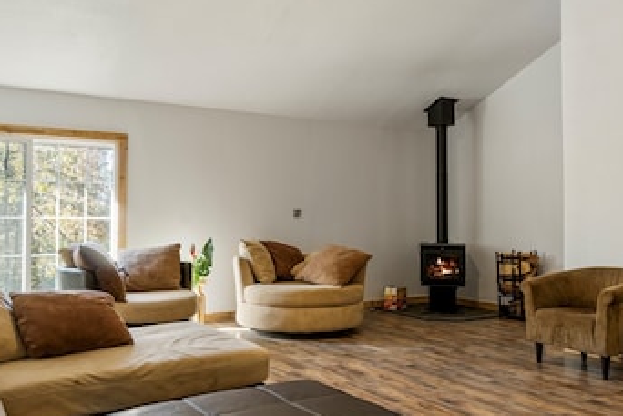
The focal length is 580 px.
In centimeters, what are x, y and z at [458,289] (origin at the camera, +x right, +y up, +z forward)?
(187, -104, 756)

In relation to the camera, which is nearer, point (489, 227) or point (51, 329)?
point (51, 329)

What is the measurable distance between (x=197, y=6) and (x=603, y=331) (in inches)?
153

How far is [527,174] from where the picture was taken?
6897mm

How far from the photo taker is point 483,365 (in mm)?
4478

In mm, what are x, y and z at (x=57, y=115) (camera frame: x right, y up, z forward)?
(-2522, 910, 5657)

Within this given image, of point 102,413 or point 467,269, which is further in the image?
point 467,269

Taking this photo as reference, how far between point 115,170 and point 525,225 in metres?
4.67

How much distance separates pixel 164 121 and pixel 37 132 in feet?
4.22

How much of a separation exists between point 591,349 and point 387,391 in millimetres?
1486

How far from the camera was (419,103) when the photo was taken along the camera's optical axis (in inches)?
285

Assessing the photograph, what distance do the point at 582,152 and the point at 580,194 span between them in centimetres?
34

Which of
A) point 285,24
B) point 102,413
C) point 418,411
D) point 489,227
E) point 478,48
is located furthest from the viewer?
point 489,227

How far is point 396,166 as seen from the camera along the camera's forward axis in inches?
309

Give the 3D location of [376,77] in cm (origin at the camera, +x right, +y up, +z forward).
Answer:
(70, 143, 639)

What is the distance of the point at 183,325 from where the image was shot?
3460 mm

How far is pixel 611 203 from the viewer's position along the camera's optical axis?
465cm

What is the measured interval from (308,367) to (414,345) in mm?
1229

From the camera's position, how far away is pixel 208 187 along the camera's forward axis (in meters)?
6.47

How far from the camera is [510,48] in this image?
6305 millimetres

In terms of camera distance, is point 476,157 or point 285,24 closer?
point 285,24

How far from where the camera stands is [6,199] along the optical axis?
5.46 metres

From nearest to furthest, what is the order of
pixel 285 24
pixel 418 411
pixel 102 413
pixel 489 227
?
pixel 102 413 < pixel 418 411 < pixel 285 24 < pixel 489 227
